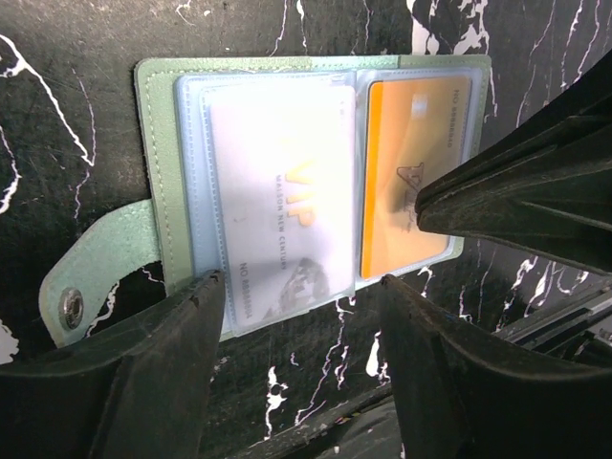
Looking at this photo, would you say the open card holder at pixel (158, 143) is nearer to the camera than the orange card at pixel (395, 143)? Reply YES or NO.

YES

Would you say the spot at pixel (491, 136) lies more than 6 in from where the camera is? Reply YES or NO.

YES

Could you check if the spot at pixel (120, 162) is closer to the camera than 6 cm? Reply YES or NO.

NO

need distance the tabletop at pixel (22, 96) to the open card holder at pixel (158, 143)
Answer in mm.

I'd say 35 mm.

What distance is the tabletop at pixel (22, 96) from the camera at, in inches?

I'd say 4.2 in.

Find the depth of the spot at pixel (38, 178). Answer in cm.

The depth is 11.4 cm.

